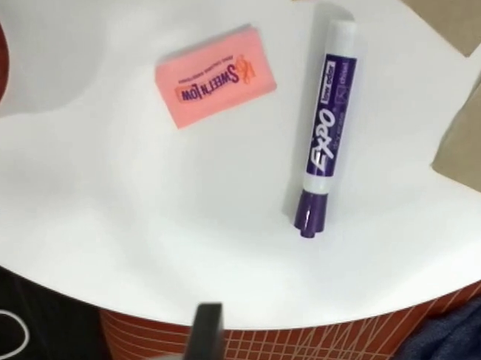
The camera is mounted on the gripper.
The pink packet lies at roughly 12 inches from the camera.
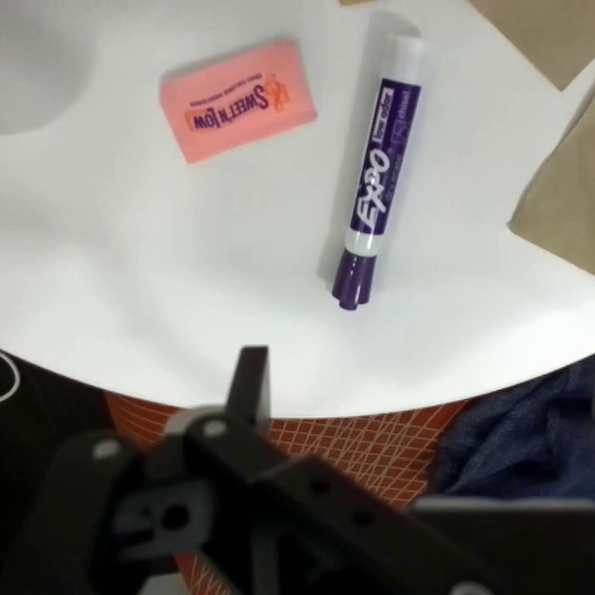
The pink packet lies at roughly 10 inches from the camera.
